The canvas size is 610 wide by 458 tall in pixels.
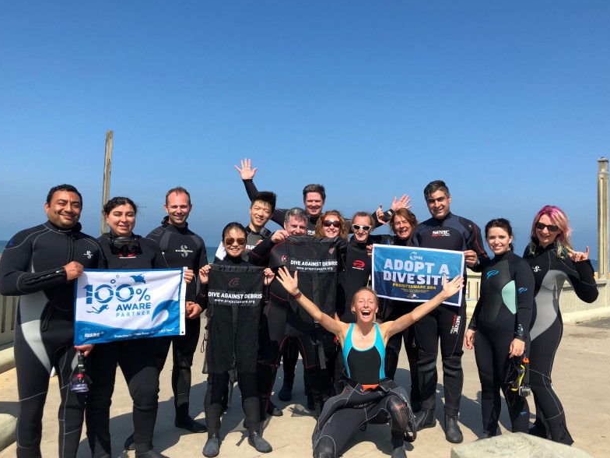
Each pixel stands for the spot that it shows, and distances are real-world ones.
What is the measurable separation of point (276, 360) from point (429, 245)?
2.12 meters

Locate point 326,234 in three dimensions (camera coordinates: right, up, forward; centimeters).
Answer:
(24, -6, 508)

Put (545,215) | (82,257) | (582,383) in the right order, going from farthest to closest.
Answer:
(582,383)
(545,215)
(82,257)

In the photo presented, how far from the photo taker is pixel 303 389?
647cm

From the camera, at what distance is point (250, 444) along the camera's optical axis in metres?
4.39

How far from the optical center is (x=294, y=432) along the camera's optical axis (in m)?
4.77

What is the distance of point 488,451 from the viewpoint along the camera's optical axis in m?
2.66

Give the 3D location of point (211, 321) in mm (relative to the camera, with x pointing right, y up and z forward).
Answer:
(-894, -881, 4315)

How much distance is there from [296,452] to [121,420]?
2108 millimetres

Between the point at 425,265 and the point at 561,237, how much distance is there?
4.38ft

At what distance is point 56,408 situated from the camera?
5381mm

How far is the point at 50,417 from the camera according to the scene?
509 centimetres

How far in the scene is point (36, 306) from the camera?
11.5 ft

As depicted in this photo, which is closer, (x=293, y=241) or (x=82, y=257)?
(x=82, y=257)

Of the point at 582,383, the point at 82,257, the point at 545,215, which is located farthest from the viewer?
the point at 582,383

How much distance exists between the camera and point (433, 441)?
15.0 feet

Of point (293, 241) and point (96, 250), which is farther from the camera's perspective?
point (293, 241)

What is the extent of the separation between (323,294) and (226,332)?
1.11m

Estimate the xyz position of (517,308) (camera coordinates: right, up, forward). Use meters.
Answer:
(2.04, -0.77, 4.36)

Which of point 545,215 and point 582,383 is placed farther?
point 582,383

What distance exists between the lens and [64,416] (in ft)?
11.9

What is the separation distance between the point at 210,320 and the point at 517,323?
2924mm

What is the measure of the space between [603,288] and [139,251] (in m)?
15.9
